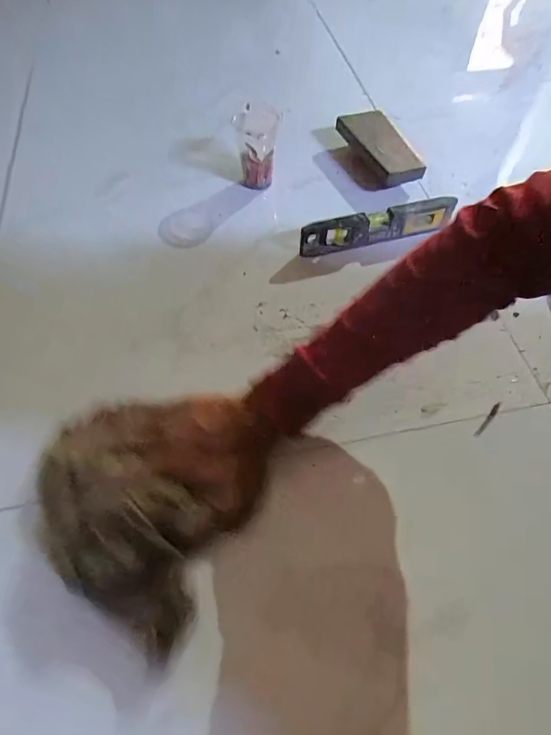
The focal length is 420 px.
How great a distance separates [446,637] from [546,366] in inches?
11.52

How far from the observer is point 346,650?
1.091 feet

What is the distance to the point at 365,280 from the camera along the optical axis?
0.522m

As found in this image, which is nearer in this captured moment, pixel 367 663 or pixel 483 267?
pixel 483 267

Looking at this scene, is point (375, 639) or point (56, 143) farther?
point (56, 143)

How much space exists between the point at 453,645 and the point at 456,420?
19.5 centimetres

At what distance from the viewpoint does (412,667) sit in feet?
1.079

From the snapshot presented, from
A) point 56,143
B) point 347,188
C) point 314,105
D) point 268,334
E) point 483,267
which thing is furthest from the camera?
point 314,105

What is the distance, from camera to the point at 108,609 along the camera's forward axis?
318 millimetres

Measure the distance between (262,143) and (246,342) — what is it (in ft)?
0.938

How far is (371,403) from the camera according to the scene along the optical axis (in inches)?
16.93

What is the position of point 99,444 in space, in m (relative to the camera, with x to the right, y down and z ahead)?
(-0.162, 0.071, 0.385)

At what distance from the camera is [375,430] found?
416 mm

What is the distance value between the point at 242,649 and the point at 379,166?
22.89 inches

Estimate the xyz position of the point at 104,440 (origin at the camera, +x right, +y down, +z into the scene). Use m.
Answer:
(-0.158, 0.067, 0.387)

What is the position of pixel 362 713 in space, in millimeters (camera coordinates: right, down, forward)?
(65, 256, 310)

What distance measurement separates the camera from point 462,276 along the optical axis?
300mm

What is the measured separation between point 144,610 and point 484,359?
0.406 m

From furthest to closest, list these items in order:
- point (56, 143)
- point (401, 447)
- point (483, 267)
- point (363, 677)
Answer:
point (56, 143), point (401, 447), point (363, 677), point (483, 267)

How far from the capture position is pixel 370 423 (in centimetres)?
42.0

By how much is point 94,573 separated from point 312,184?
560 millimetres

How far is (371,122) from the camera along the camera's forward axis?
628 mm

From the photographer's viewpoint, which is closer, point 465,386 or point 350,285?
point 465,386
